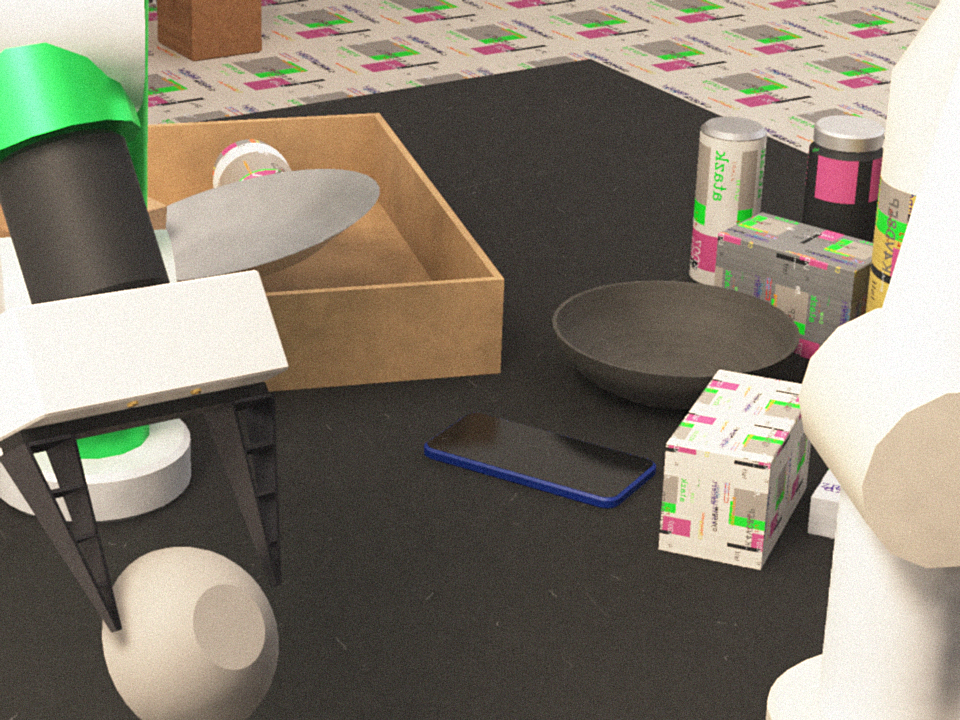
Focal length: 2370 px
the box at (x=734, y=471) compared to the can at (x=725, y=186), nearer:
The box.
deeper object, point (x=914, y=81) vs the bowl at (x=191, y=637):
Point (x=914, y=81).
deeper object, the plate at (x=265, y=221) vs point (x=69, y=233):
The plate at (x=265, y=221).
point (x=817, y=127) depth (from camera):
6.2 ft.
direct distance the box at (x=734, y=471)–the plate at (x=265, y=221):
1.8 ft.
